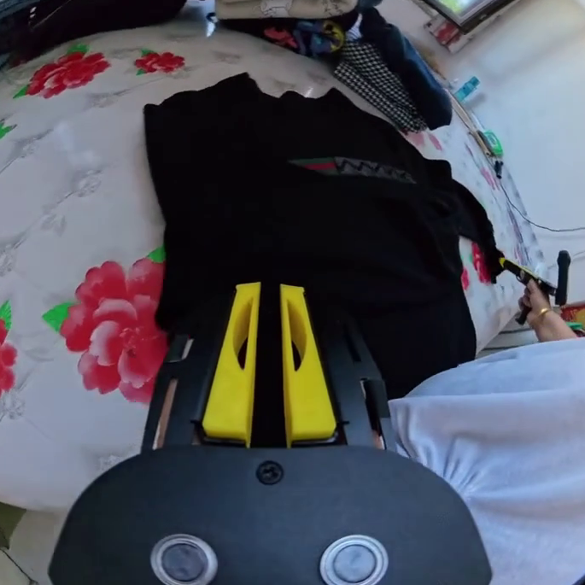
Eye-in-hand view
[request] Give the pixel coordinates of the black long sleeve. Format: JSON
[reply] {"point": [298, 211]}
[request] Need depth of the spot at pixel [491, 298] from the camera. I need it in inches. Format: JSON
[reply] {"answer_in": 21.6}
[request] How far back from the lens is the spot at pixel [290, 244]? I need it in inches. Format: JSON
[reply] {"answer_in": 9.9}
